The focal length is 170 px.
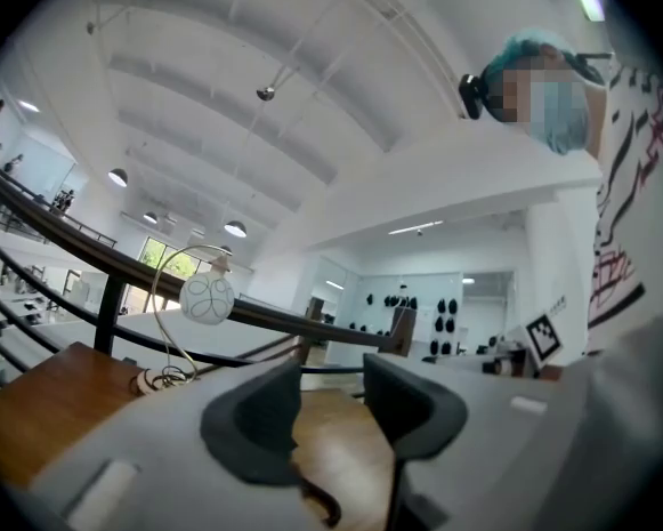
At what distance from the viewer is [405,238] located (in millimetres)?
3775

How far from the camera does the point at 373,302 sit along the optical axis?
410.5cm

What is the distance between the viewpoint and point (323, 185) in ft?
12.627

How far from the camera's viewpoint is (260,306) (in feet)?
2.152

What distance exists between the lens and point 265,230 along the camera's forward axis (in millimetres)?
5869

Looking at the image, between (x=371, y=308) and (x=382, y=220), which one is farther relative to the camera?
(x=371, y=308)

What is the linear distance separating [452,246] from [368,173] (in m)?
2.158

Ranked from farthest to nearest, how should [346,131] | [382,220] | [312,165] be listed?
[312,165] > [346,131] > [382,220]

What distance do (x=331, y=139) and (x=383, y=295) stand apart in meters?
3.472

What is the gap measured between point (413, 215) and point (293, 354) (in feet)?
7.668

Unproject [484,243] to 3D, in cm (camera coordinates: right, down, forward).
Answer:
(282.5, -42.4, 258.0)

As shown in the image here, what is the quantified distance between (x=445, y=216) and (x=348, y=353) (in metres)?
3.563

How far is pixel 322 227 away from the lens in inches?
125.31

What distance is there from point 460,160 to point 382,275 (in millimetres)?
3105

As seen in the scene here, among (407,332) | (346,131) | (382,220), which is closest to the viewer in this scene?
(407,332)

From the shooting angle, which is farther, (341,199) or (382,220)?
(341,199)

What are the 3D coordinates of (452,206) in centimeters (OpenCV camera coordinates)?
(111.8, -55.6, 137.3)

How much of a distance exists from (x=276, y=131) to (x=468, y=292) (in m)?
5.638

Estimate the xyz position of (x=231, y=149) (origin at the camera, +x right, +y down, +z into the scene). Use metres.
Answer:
(-2.212, -2.627, 3.094)

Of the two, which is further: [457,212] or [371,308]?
[371,308]

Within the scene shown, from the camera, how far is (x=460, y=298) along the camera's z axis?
273.6cm

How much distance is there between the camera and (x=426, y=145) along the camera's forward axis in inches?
73.68

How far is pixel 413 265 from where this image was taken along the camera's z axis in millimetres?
3555
